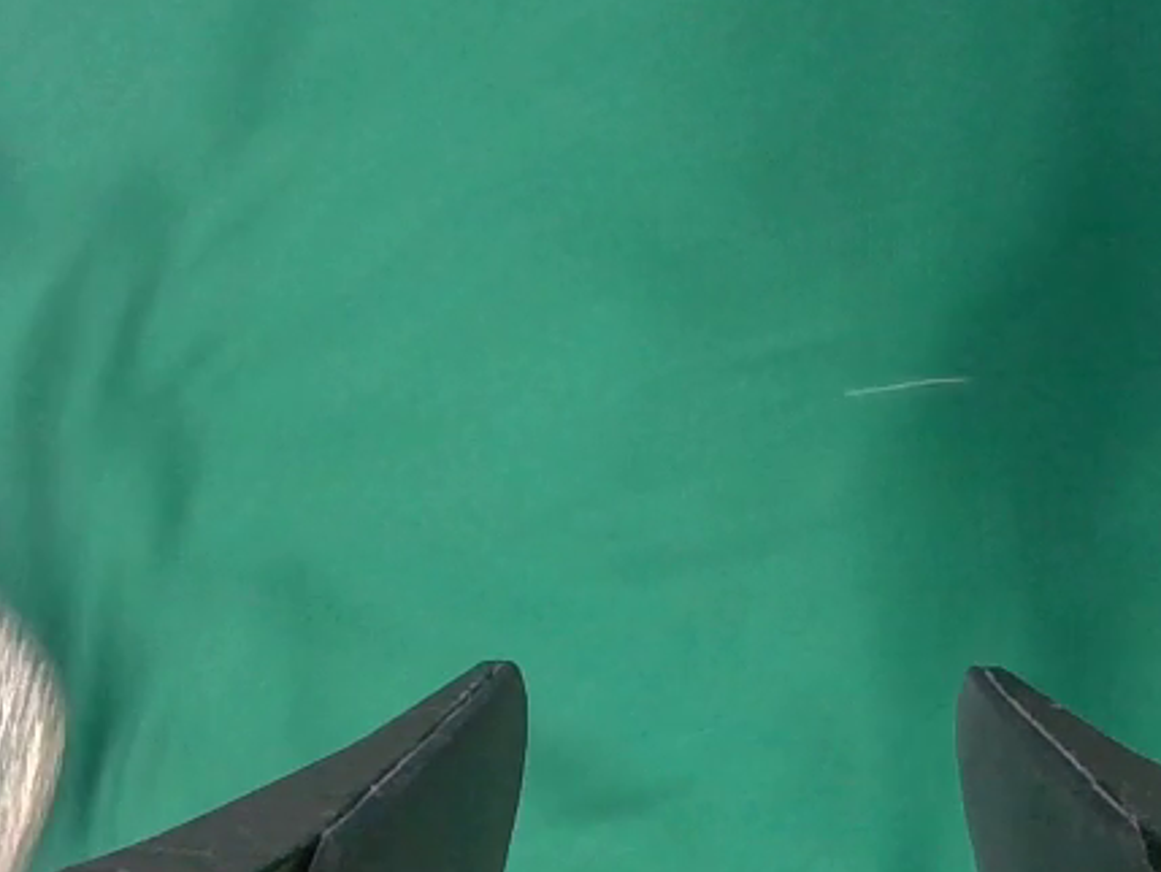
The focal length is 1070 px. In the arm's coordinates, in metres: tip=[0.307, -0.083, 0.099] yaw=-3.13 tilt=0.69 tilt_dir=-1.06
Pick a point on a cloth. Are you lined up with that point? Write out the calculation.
Cloth: pixel (750, 312)
Where the gripper would land if it went straight down: (886, 515)
Error right in the image ≈ -0.033 m
Error up in the image ≈ 0.042 m
Image right, in the arm's axes = (cos(yaw), sin(yaw)) = (cos(-3.13), sin(-3.13)) = (-1.000, -0.012)
Image up, in the arm's axes = (-sin(yaw), cos(yaw)) = (0.012, -1.000)
Move = error right × image right + error up × image up = -0.033 × (-1.000, -0.012) + 0.042 × (0.012, -1.000) = (0.034, -0.042) m
Target = tip + move = (0.307, -0.083) + (0.034, -0.042) = (0.341, -0.125) m
Distance to move = √(0.034² + (-0.042)²) = 0.054 m
Lined up (within 0.02 m)? 0.054 ≥ 0.02, so no
